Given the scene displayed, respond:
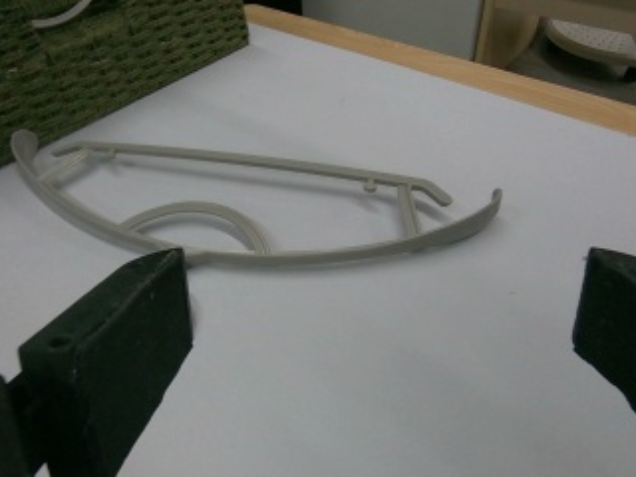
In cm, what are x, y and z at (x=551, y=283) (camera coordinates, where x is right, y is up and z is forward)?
(14.8, -2.8, 26.5)

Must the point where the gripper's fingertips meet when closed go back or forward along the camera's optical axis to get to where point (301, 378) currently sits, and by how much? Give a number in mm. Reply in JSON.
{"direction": "forward", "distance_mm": 126}

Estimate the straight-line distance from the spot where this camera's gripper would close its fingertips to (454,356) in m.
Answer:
0.153

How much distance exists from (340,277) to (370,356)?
0.060 metres

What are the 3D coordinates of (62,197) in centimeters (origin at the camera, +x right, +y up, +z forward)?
(-20.3, 3.3, 35.5)

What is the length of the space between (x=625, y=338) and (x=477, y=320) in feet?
0.589

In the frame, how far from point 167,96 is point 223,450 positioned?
1.249 ft

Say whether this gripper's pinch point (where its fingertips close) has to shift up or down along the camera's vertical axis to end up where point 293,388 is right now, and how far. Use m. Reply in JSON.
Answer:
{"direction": "down", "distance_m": 0.075}

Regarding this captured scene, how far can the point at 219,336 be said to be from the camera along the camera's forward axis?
26.1cm

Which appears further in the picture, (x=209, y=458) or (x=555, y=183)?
(x=555, y=183)

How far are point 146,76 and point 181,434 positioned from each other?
0.381 metres

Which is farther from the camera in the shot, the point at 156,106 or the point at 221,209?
the point at 156,106

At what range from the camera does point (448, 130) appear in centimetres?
38.7

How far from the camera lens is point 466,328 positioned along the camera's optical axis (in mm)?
249

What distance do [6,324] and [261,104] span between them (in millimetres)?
287

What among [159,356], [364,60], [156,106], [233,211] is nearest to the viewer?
[159,356]

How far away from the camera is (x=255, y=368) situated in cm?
24.4

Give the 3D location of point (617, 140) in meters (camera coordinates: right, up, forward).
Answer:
(0.259, 0.085, 0.357)

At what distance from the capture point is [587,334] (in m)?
0.089

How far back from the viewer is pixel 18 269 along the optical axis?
0.314m

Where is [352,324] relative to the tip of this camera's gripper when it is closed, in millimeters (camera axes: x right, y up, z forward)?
(6, -45, 146)

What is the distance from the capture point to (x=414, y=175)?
1.142 ft

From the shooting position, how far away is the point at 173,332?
87 mm

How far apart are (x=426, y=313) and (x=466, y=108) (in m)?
0.241

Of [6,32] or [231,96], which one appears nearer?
[6,32]

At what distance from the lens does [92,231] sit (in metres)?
0.333

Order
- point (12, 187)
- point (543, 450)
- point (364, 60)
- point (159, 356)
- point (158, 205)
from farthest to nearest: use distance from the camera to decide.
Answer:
point (364, 60)
point (12, 187)
point (158, 205)
point (543, 450)
point (159, 356)
